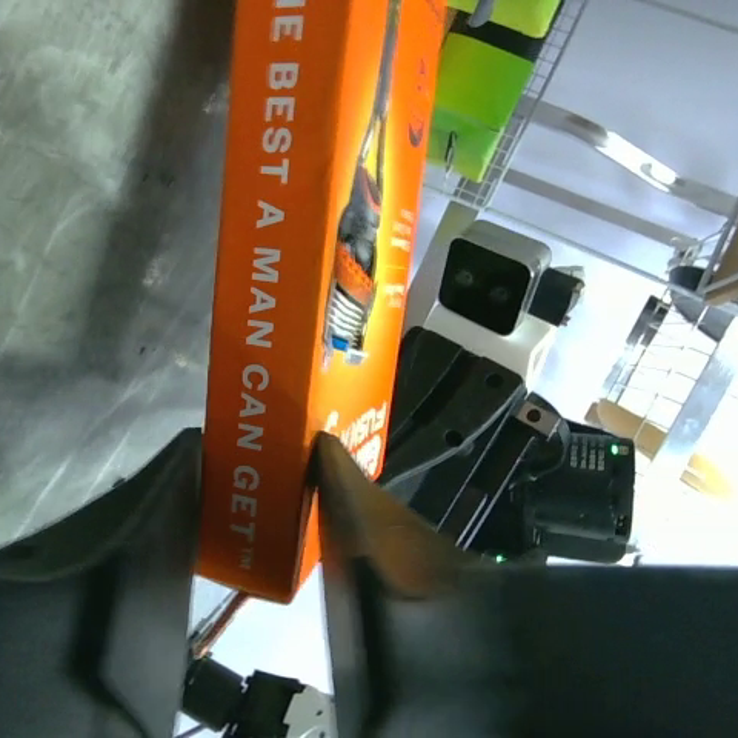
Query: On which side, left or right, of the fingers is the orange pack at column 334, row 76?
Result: Right.
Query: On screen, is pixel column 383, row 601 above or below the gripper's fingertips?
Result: Below.
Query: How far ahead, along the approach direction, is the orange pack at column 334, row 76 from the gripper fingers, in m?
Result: Approx. 0.035 m.
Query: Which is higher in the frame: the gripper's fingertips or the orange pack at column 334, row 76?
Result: The orange pack at column 334, row 76.
